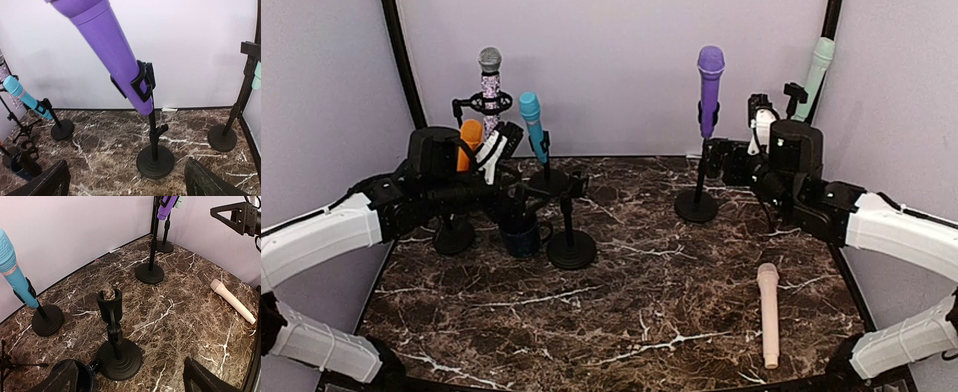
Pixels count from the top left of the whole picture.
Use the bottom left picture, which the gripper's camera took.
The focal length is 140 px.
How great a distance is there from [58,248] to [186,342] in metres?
0.524

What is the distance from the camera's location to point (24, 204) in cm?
27.3

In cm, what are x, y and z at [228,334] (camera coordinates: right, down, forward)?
(32.5, 12.9, 35.5)

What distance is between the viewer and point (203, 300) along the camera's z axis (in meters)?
0.449

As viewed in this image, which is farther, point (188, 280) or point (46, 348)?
point (188, 280)

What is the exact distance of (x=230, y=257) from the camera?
58.8 cm

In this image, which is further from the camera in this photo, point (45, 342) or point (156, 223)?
point (156, 223)

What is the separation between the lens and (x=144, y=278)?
49.5 cm

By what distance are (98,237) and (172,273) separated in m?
0.351

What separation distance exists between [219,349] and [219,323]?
0.311 feet

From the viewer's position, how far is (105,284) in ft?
1.620

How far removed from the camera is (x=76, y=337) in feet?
1.176

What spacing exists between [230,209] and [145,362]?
0.387 m

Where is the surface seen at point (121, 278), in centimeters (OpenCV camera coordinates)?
(-2.0, -5.9, 51.6)

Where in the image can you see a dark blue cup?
[79, 379]

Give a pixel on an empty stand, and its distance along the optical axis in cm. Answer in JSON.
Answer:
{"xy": [109, 303], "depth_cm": 20.0}

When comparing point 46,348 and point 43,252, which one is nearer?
point 46,348

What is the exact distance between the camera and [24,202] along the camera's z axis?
10.55 inches

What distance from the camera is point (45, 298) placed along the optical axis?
1.472 ft
